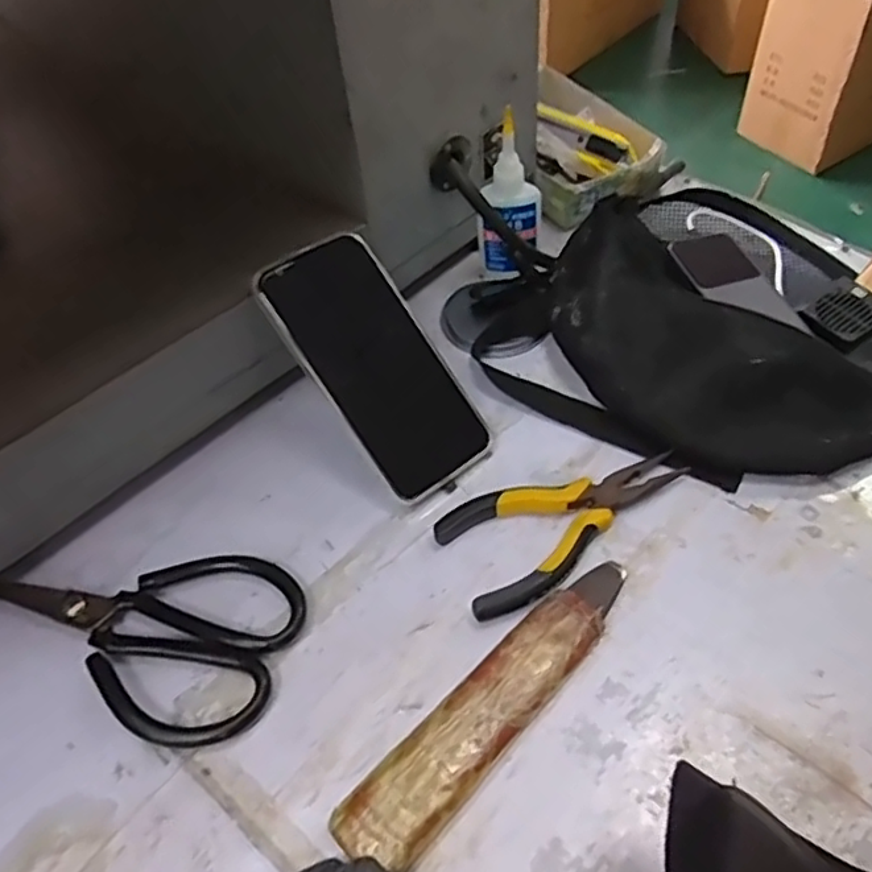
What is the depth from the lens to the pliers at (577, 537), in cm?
43.8
